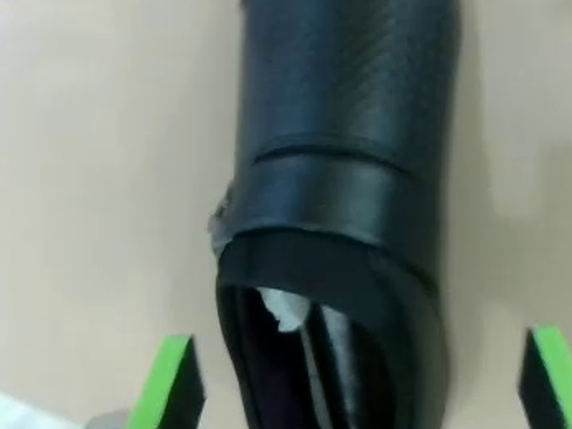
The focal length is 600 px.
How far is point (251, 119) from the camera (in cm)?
19.7
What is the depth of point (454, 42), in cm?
20.8
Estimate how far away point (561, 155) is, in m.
0.230
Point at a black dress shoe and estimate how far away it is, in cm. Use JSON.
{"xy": [328, 215], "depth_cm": 17.3}
